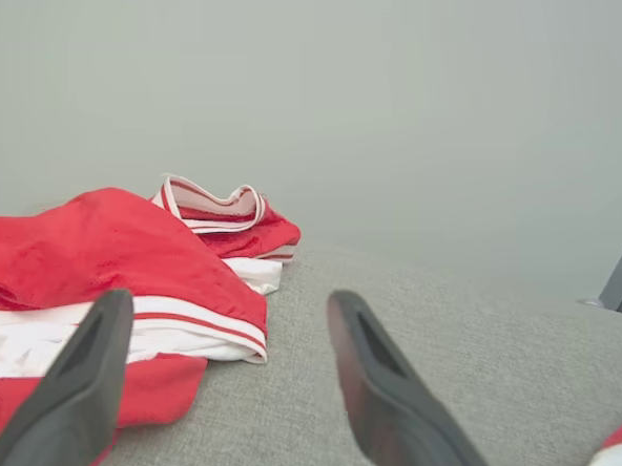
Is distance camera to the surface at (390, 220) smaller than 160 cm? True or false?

True

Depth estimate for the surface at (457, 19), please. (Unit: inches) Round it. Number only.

24

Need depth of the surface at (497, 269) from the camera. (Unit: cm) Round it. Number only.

72

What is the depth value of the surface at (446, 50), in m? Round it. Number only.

0.64

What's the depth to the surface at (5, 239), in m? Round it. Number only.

0.24

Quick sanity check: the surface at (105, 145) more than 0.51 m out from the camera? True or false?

True

